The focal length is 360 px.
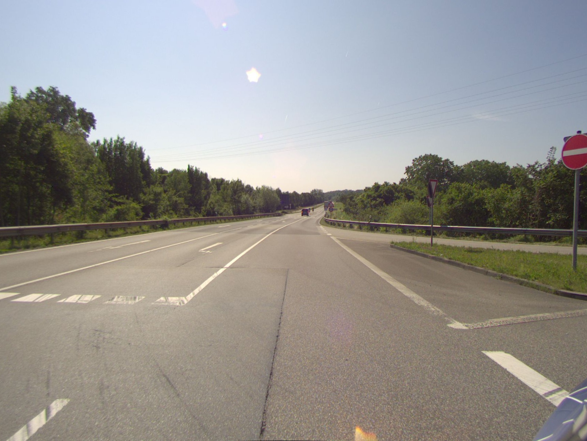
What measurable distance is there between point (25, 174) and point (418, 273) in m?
19.9

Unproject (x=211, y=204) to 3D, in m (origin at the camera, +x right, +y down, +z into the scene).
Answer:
(-16.98, -3.23, 74.95)

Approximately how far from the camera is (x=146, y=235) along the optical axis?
2032 cm

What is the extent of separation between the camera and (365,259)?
11.3 metres

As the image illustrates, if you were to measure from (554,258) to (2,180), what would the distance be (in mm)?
24625

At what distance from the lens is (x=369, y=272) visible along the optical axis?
28.9ft

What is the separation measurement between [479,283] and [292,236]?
1416 cm

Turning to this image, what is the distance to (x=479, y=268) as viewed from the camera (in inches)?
369

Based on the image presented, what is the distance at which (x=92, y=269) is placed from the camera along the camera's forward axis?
28.3ft

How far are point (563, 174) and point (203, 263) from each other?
23.4m

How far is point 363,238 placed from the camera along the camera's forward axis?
2015 cm

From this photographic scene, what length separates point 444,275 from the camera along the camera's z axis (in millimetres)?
8688

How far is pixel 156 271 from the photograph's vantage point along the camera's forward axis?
8.60 metres

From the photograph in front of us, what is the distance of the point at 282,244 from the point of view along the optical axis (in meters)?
16.2

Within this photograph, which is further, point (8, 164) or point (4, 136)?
point (8, 164)

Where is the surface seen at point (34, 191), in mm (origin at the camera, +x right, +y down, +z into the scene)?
(-13703, -1460, 18958)

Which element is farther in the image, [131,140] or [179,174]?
[179,174]

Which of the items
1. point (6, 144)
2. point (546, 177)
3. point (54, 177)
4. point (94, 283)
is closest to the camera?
point (94, 283)

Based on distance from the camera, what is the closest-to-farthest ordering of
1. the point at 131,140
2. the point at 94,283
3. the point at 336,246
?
the point at 94,283
the point at 336,246
the point at 131,140

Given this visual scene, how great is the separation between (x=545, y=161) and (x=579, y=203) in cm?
336

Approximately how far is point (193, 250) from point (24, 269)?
17.7 feet

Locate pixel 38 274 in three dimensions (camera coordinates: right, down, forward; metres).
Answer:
(-5.64, 1.15, 7.96)
